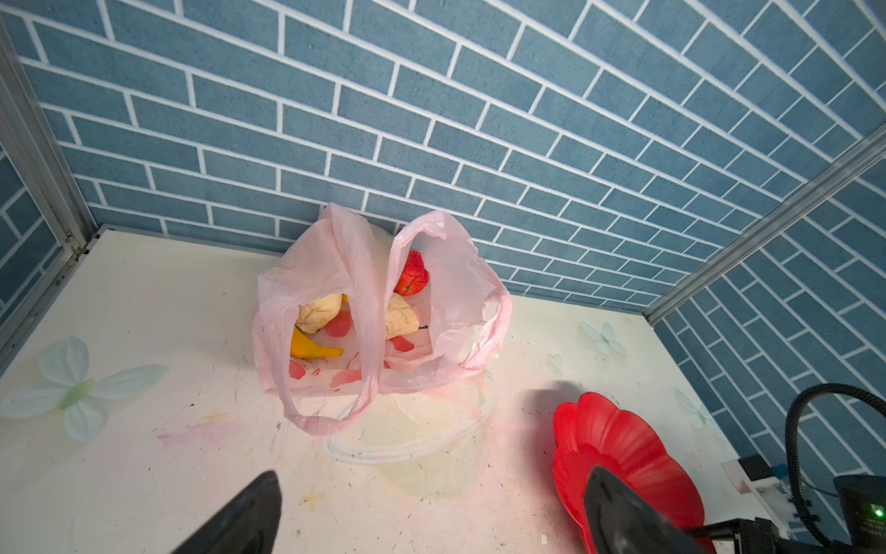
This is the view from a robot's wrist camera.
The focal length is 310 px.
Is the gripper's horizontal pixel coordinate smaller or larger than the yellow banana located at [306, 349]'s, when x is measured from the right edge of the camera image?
smaller
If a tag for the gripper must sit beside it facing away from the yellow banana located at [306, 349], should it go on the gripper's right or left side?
right
